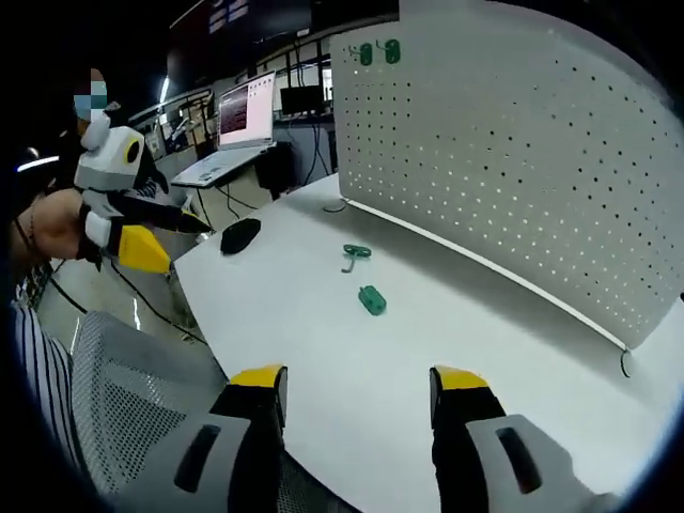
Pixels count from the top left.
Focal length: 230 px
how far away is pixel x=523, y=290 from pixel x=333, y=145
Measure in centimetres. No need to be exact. 222
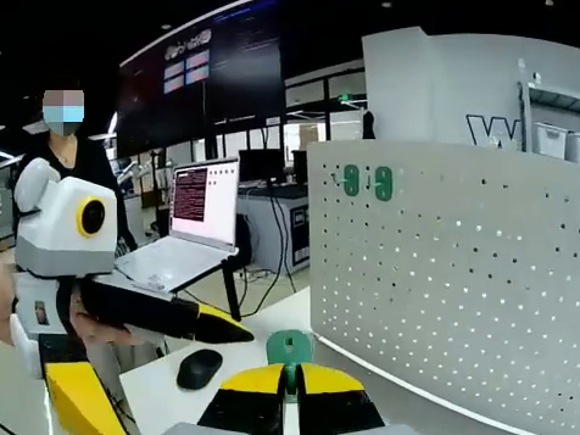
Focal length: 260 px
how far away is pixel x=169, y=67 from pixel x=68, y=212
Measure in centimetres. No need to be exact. 64
